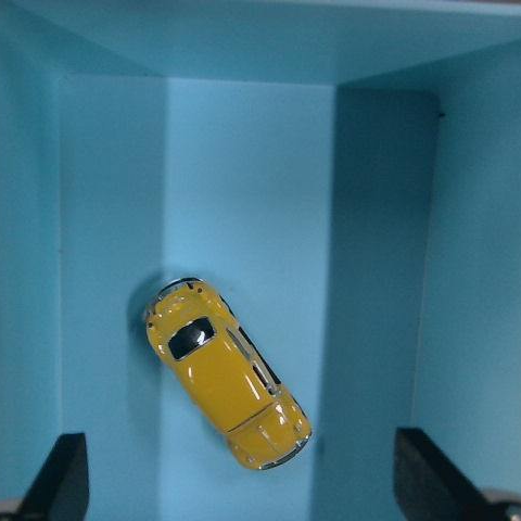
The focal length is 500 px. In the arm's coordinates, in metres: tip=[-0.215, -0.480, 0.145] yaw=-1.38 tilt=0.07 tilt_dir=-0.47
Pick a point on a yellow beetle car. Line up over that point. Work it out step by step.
Yellow beetle car: at (195, 335)
Where the gripper would land: (214, 358)
Offset right in the picture ≈ -0.010 m
Offset up in the picture ≈ 0.011 m
Picture right, in the arm's axes = (cos(yaw), sin(yaw)) = (cos(-1.38), sin(-1.38)) = (0.190, -0.982)
Picture up, in the arm's axes = (-sin(yaw), cos(yaw)) = (0.982, 0.190)
Move = offset right * picture right + offset up * picture up = -0.010 * (0.190, -0.982) + 0.011 * (0.982, 0.190) = (0.009, 0.012) m
Goal = tip + move = (-0.215, -0.480) + (0.009, 0.012) = (-0.206, -0.468) m
Distance to move = sqrt(0.009^2 + 0.012^2) = 0.015 m
Already lined up (within 0.02 m)? 0.015 < 0.02, so yes
